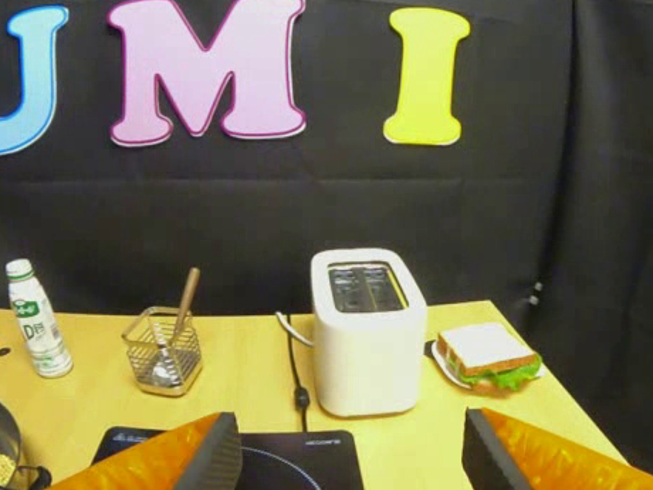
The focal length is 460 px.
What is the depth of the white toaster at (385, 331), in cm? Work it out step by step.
Physical size ≈ 12.3 cm
Edges: (313, 333), (426, 331)
Size in the image = √((426 − 313)² + (333 − 331)²) = 113 px
Depth = focal length × physical size ÷ size in the image = 460 × 12.3 ÷ 113 = 50.1 cm
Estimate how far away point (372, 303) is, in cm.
51.5
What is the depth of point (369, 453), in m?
0.448
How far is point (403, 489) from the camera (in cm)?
38.9
